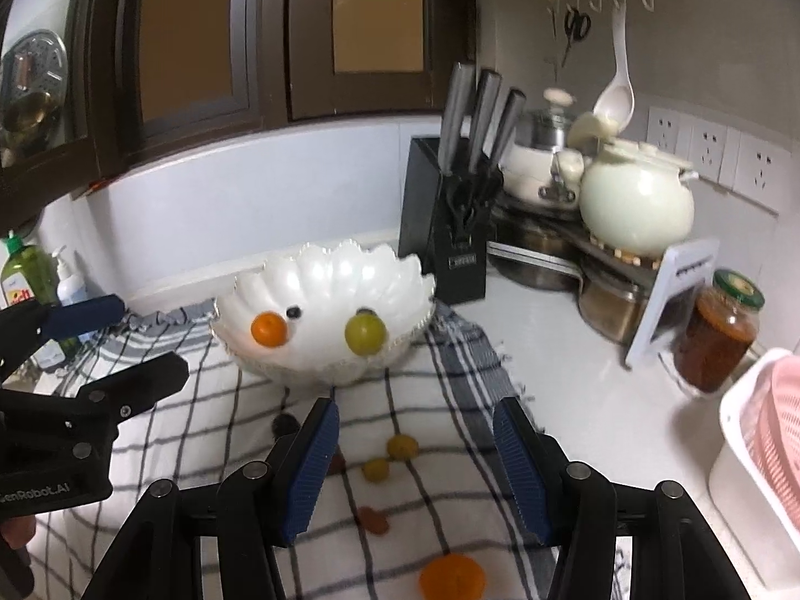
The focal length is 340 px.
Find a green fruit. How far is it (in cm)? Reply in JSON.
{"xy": [363, 331], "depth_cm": 37.0}
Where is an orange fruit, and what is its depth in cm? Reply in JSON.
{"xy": [453, 581], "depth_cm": 16.9}
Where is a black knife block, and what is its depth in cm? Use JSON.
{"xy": [455, 262], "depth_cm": 45.9}
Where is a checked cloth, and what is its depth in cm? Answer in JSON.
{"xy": [351, 584], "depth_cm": 18.9}
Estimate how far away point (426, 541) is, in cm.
22.1
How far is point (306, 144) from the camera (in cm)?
46.2
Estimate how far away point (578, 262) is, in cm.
47.0
